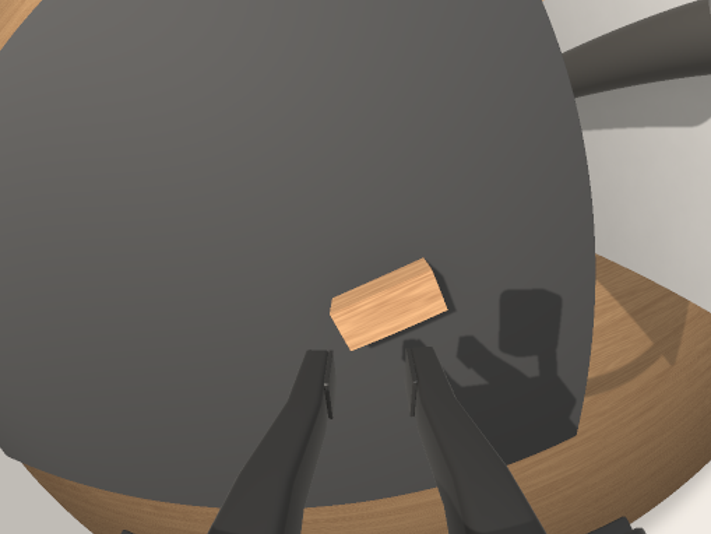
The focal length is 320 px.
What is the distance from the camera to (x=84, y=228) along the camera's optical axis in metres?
0.18

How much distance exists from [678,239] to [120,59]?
740 mm

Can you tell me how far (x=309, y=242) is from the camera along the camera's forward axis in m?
0.18

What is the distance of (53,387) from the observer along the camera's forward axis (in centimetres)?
23.4

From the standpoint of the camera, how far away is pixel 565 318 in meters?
0.20

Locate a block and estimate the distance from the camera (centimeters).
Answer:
(387,305), 16.9 centimeters

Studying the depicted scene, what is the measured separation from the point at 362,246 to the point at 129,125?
17.6cm

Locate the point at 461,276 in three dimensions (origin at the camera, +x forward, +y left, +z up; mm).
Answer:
(187, -65, -6)

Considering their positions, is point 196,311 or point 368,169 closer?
point 368,169

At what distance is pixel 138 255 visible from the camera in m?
0.18

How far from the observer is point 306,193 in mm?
172

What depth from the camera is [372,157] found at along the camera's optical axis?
16.6 cm

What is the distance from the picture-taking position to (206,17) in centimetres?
13.6

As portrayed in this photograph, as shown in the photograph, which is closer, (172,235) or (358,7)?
(358,7)

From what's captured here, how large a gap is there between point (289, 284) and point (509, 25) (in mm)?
213

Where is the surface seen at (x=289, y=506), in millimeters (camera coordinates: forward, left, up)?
(53, 14, -51)

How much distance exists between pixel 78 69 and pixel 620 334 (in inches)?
62.52

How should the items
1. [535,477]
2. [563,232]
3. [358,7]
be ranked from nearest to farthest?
1. [358,7]
2. [563,232]
3. [535,477]
